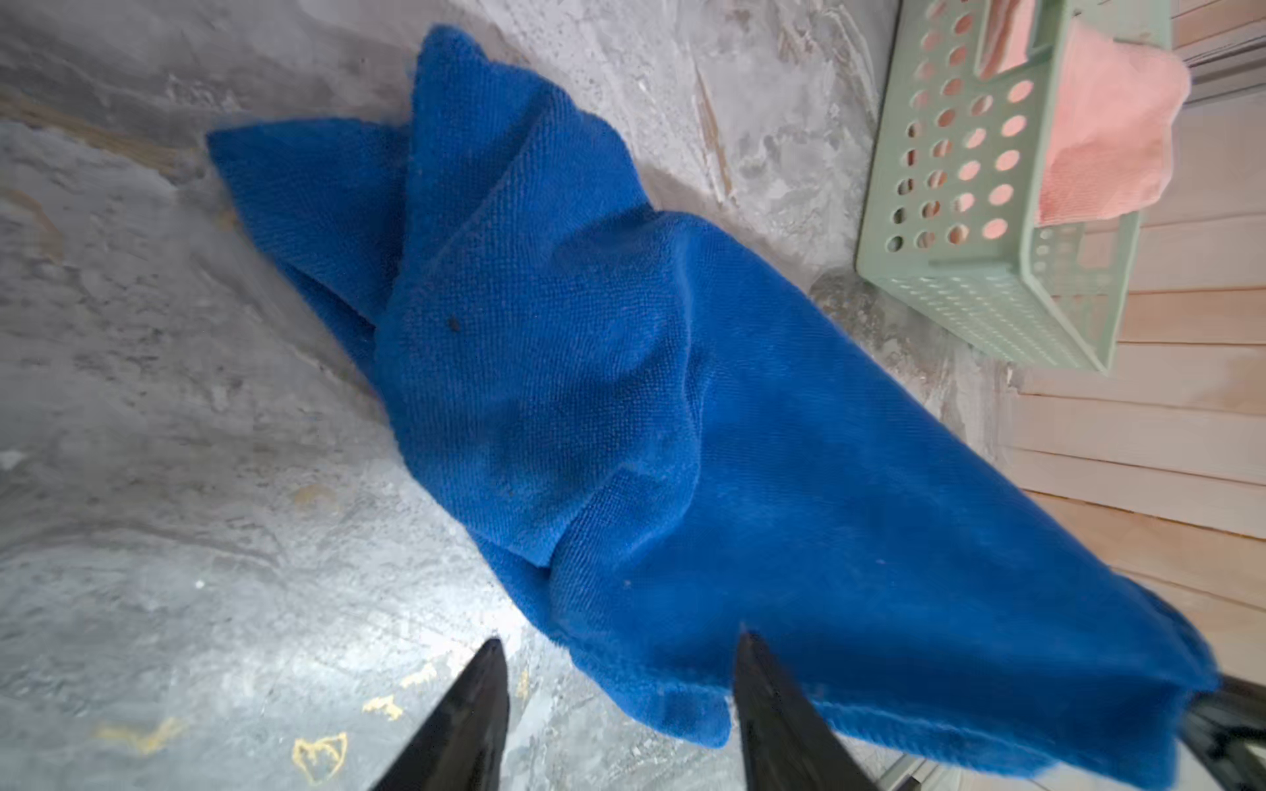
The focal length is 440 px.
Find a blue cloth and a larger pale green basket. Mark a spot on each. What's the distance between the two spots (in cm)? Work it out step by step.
Blue cloth: at (692, 476), depth ≈ 14.9 cm
Larger pale green basket: at (956, 251), depth ≈ 22.4 cm
Gap across the image ≈ 17.4 cm
Depth gap = 22.4 - 14.9 = 7.5 cm
Total distance = √(gap across the image² + depth gap²) = √(17.4² + 7.5²) = 18.9 cm
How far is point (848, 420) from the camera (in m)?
0.17
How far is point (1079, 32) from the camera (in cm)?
33.0
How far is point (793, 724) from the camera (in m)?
0.07
